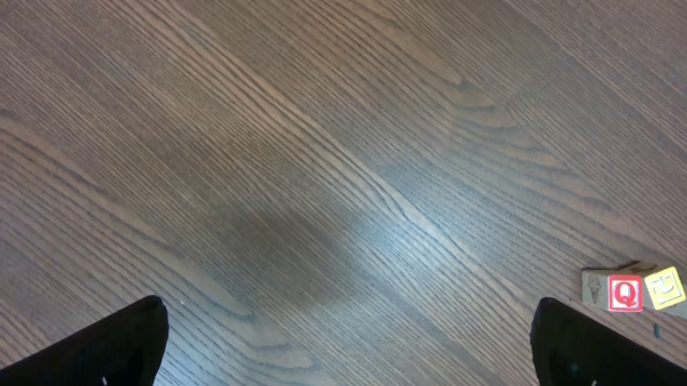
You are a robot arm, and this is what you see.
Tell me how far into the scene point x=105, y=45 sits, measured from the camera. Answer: about 30.6 centimetres
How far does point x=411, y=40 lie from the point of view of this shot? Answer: about 32.7 centimetres
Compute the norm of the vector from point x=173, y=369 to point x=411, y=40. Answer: about 36.1 centimetres
